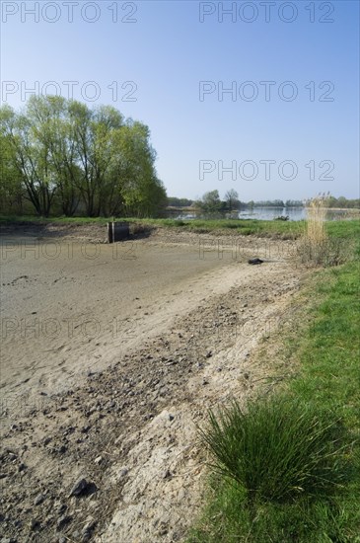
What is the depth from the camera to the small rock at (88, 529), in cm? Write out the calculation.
Edge pixels: (93, 518), (83, 541)
Real size parallel to the image plane ≈ 16.8 cm
Size in the image = √((93 - 83)² + (541 - 518)²) = 25 px
Focal length ≈ 350 px
Depth = focal length · real size / size in the image = 350 · 16.8 / 25 = 235.2 cm
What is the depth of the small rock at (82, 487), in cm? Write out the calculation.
Edge pixels: (69, 493), (96, 486)
Real size parallel to the image plane ≈ 20.9 cm
Size in the image = √((96 - 69)² + (493 - 486)²) = 28 px
Depth = focal length · real size / size in the image = 350 · 20.9 / 28 = 261.2 cm
